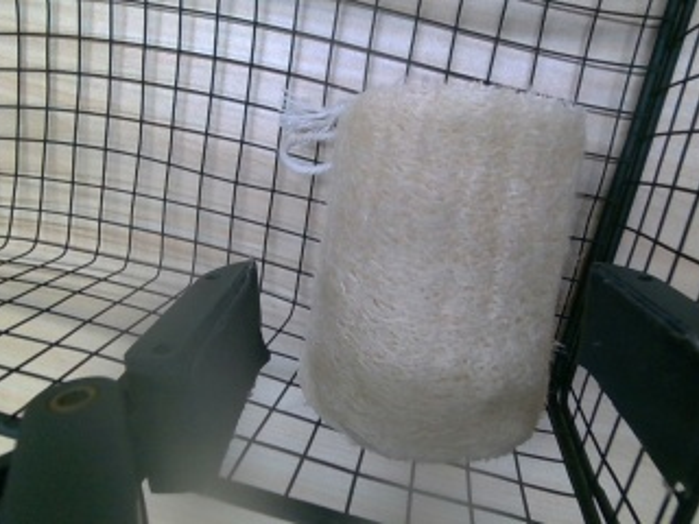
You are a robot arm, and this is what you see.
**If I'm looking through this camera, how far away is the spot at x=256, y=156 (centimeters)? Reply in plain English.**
From the lens, the spot at x=256, y=156 is about 16.5 centimeters away.

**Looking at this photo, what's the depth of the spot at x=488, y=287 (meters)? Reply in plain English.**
Relative to the camera, the spot at x=488, y=287 sits at a depth of 0.096 meters.

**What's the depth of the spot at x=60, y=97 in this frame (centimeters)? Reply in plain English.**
From the lens, the spot at x=60, y=97 is about 17.9 centimeters away.

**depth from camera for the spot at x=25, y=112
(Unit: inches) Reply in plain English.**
Looking through the camera, the spot at x=25, y=112 is about 7.2 inches away.

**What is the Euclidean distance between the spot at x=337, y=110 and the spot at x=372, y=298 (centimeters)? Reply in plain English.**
The distance of the spot at x=337, y=110 from the spot at x=372, y=298 is about 7.7 centimeters.

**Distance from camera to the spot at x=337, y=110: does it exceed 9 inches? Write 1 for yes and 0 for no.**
0

